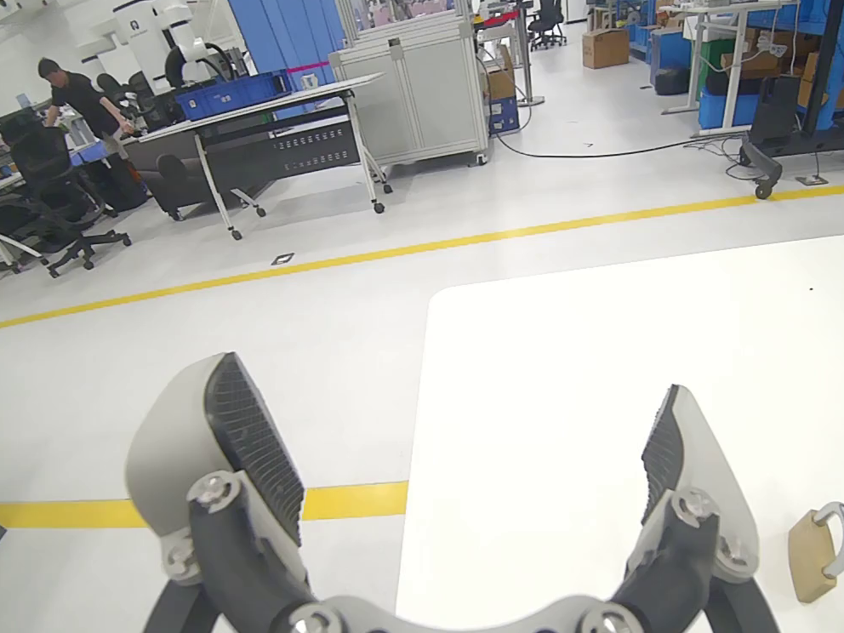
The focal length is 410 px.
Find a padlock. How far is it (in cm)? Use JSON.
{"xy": [818, 556], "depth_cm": 21.5}
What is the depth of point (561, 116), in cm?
346.7
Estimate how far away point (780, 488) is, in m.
0.27
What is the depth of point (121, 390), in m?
1.73
